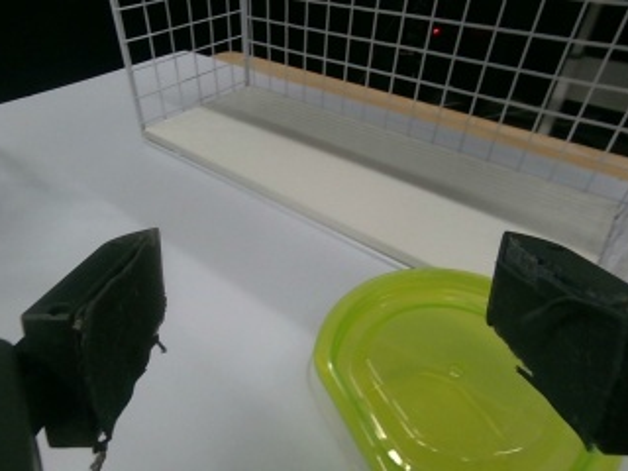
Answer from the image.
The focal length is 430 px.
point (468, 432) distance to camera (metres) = 0.198
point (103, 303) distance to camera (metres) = 0.067
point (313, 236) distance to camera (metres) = 0.321
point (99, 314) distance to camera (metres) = 0.065
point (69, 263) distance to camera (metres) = 0.283
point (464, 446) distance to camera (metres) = 0.193
